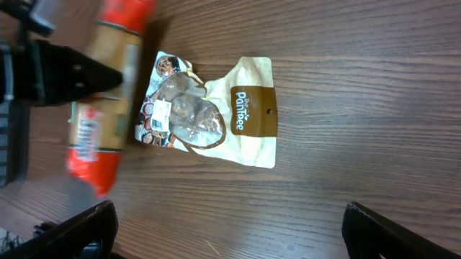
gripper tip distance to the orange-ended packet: 12.2 inches
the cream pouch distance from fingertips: 9.8 inches
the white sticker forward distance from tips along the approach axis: 10.5 inches
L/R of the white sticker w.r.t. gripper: Left
